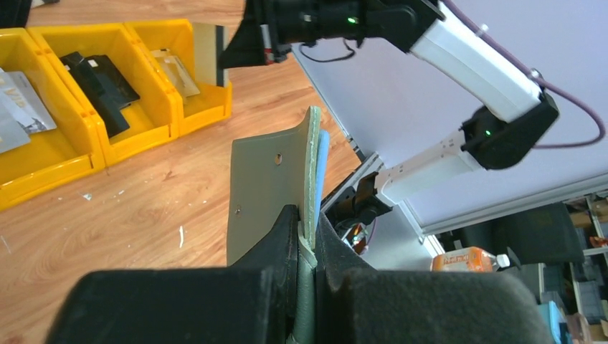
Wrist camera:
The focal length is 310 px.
From the camera, how far is point 460,61? Give it in cm.
38.0
Which object, point 209,182 or point 426,89, has more distance to the camera?
point 426,89
From where this photo was taken, how far away is point 46,274? Give it in cm.
35.6
Verify: point 541,257 has smaller depth from the camera than point 22,67. Write 1 for yes and 0 for no.
0
What distance separates point 209,182 from point 22,67? Give it in cm.
28.4
